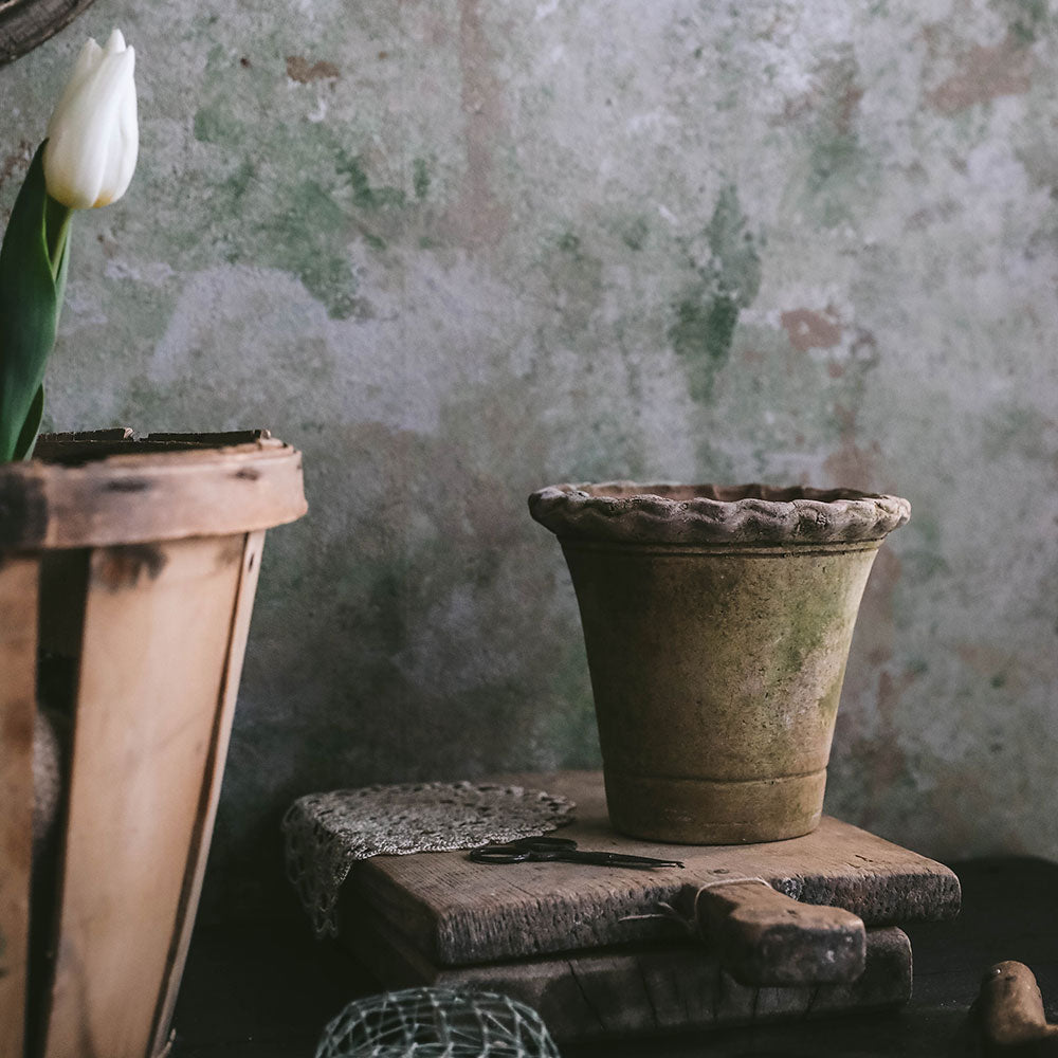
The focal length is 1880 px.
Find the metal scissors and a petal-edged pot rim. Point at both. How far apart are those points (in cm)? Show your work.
Metal scissors: pixel (559, 854), depth: about 88.9 cm
Petal-edged pot rim: pixel (716, 513), depth: about 87.8 cm
Difference in the image plane: about 17.7 cm
Depth difference = 88.9 - 87.8 = 1.1 cm
Straight-line distance = sqrt(difference in the image plane^2 + depth difference^2) = sqrt(17.7^2 + 1.1^2) = 17.7 cm
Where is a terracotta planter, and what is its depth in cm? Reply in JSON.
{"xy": [716, 644], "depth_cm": 90.3}
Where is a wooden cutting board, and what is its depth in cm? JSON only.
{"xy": [610, 895], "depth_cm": 84.1}
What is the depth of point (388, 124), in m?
1.029
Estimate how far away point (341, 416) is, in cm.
102.8
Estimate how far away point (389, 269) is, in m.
1.032
